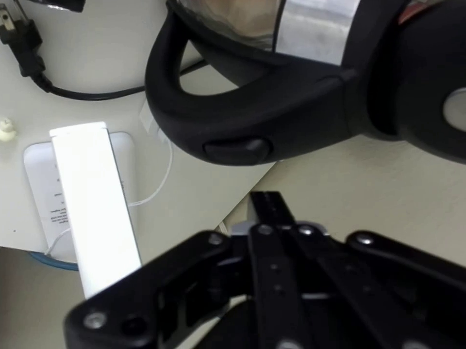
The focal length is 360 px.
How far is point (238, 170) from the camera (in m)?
0.491
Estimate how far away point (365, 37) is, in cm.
15.2
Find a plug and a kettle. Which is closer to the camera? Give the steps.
Plug: pixel (18, 30), depth ~ 26.7 cm
Kettle: pixel (380, 69), depth ~ 16.0 cm
Compare the depths: 16.0 < 26.7
Closer: kettle
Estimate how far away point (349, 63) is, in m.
0.158
